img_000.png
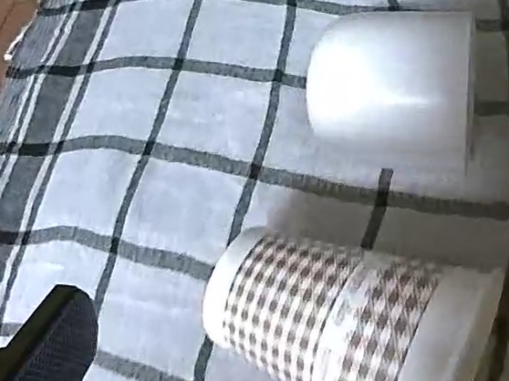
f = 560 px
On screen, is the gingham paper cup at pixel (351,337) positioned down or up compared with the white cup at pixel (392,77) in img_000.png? Down.
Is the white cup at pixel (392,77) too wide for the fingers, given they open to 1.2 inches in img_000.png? Yes.
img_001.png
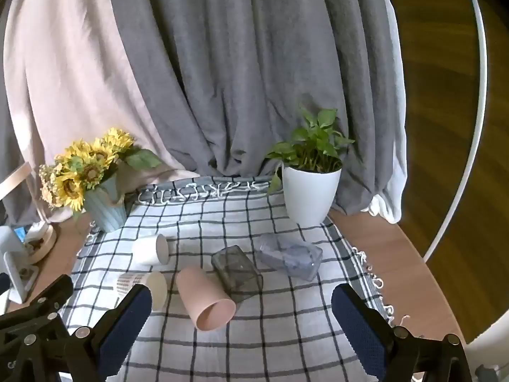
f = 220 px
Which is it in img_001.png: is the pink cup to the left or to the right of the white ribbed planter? Left.
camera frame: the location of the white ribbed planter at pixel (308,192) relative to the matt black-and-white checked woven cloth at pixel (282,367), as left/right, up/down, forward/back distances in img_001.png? 3.2 inches to the right, 11.4 inches up, 7.0 inches forward.
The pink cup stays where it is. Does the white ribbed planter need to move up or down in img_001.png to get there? Down.
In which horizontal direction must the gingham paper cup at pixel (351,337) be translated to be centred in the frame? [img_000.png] Left.
